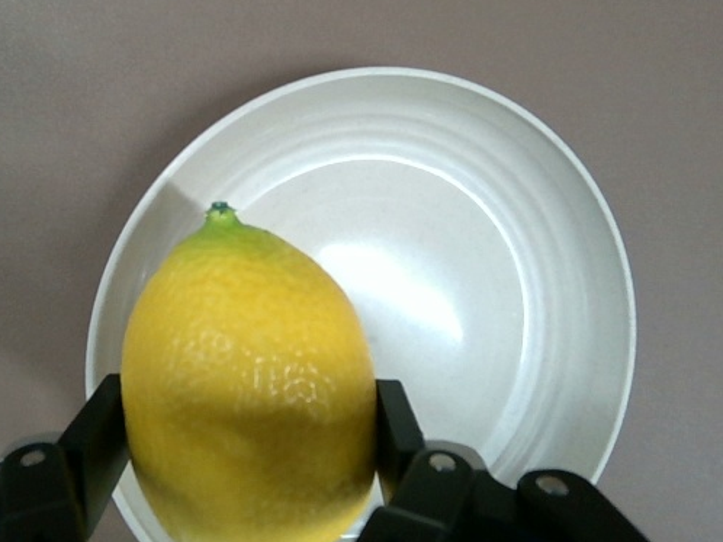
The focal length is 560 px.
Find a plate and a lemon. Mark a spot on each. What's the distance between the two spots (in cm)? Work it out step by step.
Plate: pixel (466, 234), depth ≈ 21.6 cm
Lemon: pixel (247, 374), depth ≈ 12.7 cm
Difference across the image ≈ 8.2 cm
Depth difference = 21.6 - 12.7 = 8.9 cm
Straight-line distance = sqrt(difference across the image^2 + depth difference^2) = sqrt(8.2^2 + 8.9^2) = 12.1 cm
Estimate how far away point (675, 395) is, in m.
0.256
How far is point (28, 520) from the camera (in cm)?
8.6
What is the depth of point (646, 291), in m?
0.249
